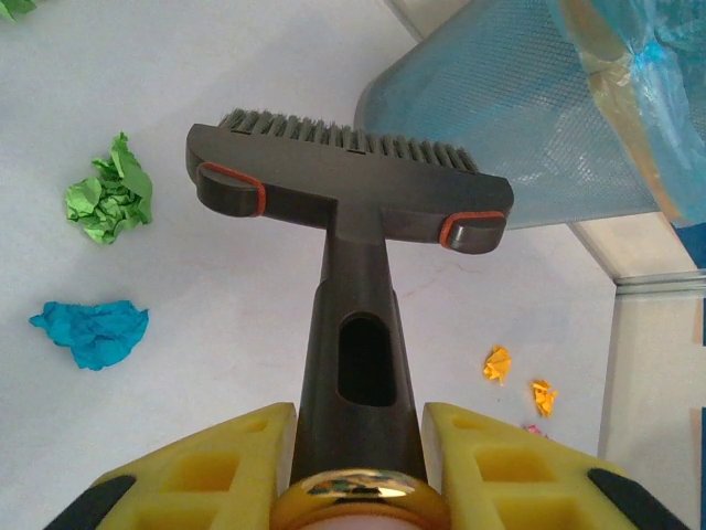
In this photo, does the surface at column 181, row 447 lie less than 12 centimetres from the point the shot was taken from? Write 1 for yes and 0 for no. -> 1
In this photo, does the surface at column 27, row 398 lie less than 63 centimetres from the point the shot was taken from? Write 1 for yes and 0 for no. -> 1
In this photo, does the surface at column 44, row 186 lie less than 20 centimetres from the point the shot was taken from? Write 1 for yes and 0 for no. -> 0
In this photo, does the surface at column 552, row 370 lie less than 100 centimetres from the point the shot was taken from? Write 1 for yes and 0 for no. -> 1
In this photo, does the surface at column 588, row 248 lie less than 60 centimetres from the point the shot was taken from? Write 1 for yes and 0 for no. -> 0
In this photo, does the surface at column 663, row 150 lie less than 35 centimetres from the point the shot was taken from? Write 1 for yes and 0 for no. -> 1
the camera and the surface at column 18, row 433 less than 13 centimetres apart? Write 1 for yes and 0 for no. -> 0
